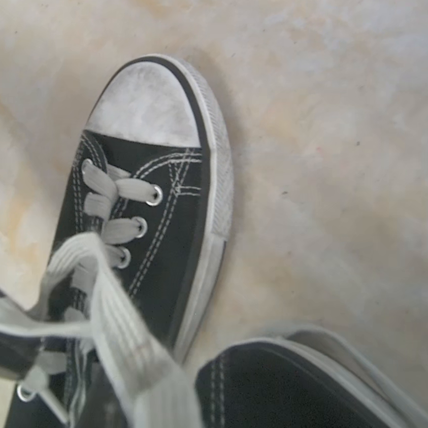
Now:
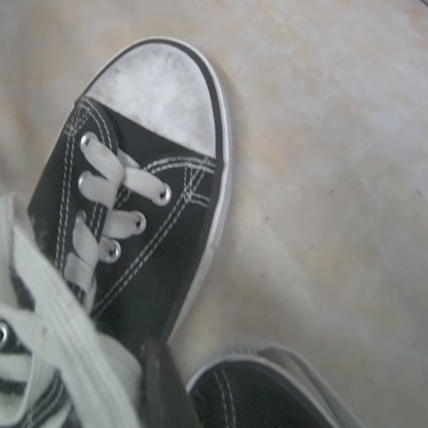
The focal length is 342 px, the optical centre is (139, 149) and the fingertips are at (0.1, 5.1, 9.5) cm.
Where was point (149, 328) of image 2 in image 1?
[159, 324]
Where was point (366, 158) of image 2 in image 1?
[397, 93]
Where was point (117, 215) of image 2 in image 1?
[118, 224]
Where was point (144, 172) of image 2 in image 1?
[134, 179]
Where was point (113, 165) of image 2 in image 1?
[104, 181]
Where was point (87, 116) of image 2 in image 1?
[83, 146]
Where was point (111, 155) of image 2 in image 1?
[101, 172]
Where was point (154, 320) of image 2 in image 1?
[162, 315]
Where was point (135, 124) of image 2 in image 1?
[120, 140]
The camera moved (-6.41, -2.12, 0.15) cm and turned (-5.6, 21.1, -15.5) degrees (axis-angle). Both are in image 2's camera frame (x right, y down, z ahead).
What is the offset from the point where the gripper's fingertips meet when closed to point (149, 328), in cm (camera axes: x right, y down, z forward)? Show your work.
Match in image 1: (159, 324)
Lens distortion: small
With the camera's turn undone = (159, 324) rotated by (5.6, -21.1, 15.5) degrees = (-13, 276)
Shift in x = -13 - 149 = -162 px
Pixels from centre = -13 - 139 = -152 px
Depth = (focal length · move right - pixels from centre · move ahead) / shift = (342 · (-6.41) - (-152) · 0.15) / (-162) = (-2192.22 - (-22.8)) / (-162) = -2169.42 / (-162) = 13.4 cm
Right of the camera ≈ 0.4 cm
Down from the camera ≈ 6.5 cm
Offset = (right, down, depth) - fingertips = (0.4, 6.5, 13.4) - (0.1, 5.1, 9.5) = (0.3, 1.4, 3.9) cm
Between the fingers? no
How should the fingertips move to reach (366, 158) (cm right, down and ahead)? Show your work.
Match in image 1: (397, 93)
Lens distortion: small
With the camera's turn undone = (397, 93) rotated by (5.6, -21.1, 15.5) degrees = (248, 116)
Shift in x = 248 - 366 = -118 px
Pixels from centre = 248 - 139 = 109 px
Depth = (focal length · move right - pixels from centre · move ahead) / shift = (342 · (-6.41) - 109 · 0.15) / (-118) = (-2192.22 - 16.35) / (-118) = -2208.57 / (-118) = 18.7 cm
Right of the camera = (x - centre x) · depth / focal length = (366 - 139) · 18.7 / 342 = 12.4 cm
Down from the camera = (y - centre y) · depth / focal length = (158 - 149) · 18.7 / 342 = 0.5 cm
Offset = (right, down, depth) - fingertips = (12.4, 0.5, 18.7) - (0.1, 5.1, 9.5) = (12.3, -4.6, 9.2) cm
Between the fingers? no
